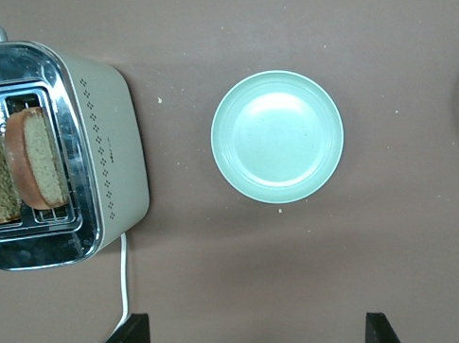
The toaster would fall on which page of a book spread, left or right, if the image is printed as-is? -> left
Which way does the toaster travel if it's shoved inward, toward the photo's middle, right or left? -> right
